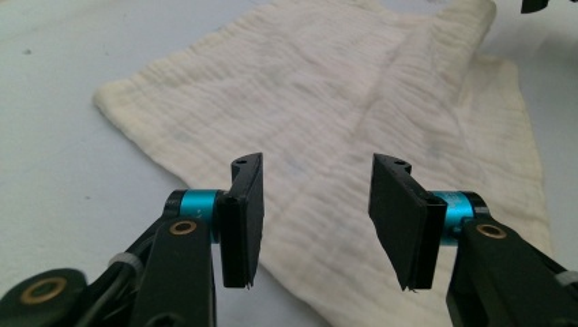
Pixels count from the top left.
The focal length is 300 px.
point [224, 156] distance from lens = 7.2 inches
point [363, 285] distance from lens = 5.6 inches
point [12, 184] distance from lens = 6.3 inches
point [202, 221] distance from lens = 2.8 inches
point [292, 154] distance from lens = 7.4 inches
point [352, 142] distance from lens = 7.8 inches
